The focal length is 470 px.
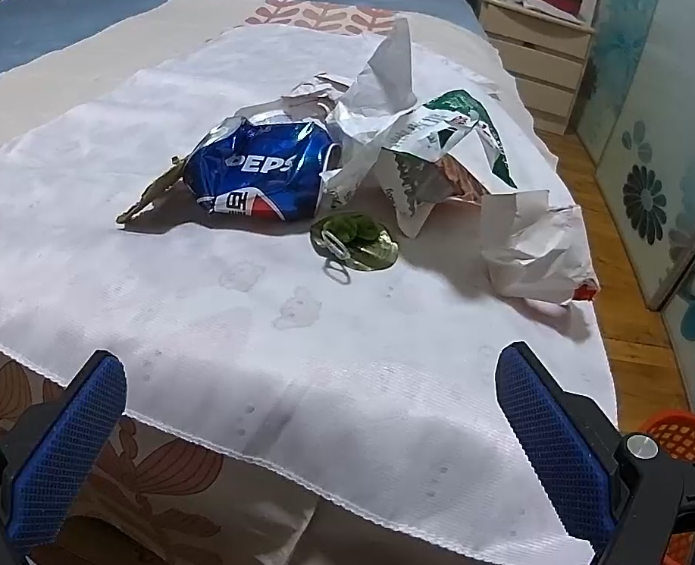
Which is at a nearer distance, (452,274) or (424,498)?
(424,498)

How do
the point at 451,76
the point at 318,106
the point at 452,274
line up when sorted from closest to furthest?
the point at 452,274 < the point at 318,106 < the point at 451,76

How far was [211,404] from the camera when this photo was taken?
0.207 meters

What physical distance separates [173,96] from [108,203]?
0.904ft

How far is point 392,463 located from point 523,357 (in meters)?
0.124

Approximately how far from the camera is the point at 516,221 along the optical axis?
0.904 ft

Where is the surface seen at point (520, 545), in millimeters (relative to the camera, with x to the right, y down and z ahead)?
(88, 133, 196)

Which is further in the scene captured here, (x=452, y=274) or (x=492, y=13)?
(x=492, y=13)

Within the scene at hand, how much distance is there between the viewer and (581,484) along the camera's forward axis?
0.073 meters

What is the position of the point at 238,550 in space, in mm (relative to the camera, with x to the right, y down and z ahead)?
(-64, 171, 255)

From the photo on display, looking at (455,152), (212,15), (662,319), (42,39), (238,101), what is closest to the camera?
(455,152)

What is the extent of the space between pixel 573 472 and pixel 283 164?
256 mm

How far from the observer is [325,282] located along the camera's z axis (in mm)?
266

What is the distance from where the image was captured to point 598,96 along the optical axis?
5.462ft

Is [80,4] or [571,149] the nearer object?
[80,4]

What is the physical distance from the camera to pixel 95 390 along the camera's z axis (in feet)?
0.300

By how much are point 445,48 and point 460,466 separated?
839 millimetres

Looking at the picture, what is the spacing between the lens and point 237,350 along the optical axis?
0.217 metres

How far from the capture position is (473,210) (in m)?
0.375

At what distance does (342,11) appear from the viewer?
99.1 cm

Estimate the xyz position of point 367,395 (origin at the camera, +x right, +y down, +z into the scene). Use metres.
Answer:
(0.010, 0.053, 0.215)

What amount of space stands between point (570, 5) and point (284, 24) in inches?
57.14

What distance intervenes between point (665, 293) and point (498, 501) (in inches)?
45.45
